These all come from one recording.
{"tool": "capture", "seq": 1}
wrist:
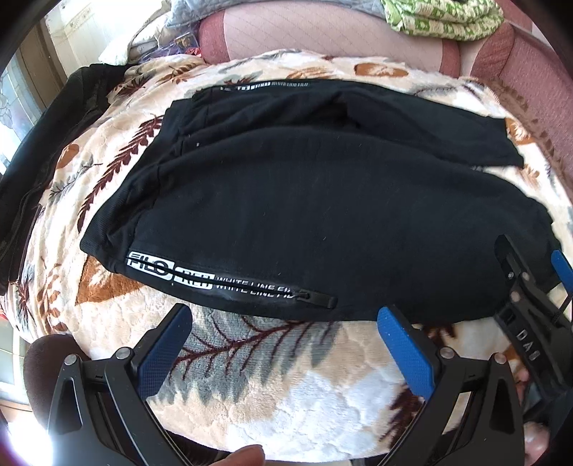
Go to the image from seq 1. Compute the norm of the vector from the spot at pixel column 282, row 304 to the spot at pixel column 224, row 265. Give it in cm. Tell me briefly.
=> roughly 4.6 cm
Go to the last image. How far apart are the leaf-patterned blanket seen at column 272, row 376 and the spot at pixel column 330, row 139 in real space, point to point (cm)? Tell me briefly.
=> Close to 19.0 cm.
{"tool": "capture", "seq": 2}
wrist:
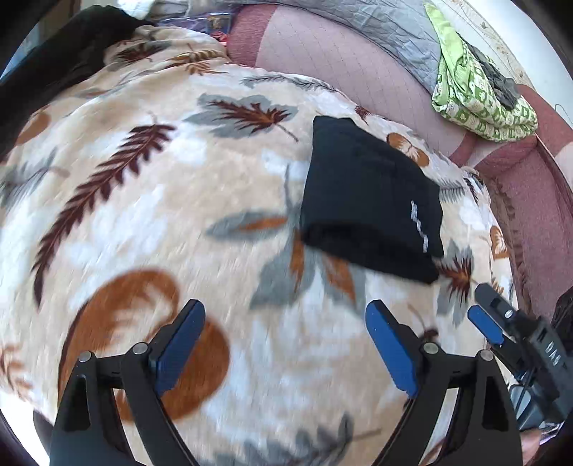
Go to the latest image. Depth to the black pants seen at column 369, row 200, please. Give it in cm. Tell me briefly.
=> About 18.8 cm.
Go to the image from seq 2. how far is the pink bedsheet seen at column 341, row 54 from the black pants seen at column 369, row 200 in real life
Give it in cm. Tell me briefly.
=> Around 43.4 cm.
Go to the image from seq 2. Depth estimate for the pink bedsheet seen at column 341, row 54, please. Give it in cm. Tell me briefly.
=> Estimated at 36.1 cm.
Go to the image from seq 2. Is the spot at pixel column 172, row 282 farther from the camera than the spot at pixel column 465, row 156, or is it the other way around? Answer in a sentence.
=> That's the spot at pixel column 465, row 156.
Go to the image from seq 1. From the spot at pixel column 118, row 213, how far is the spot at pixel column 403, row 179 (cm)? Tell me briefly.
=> Approximately 25.8 cm.
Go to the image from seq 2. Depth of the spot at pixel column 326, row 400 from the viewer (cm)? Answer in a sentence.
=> The spot at pixel column 326, row 400 sits about 13.7 cm away.
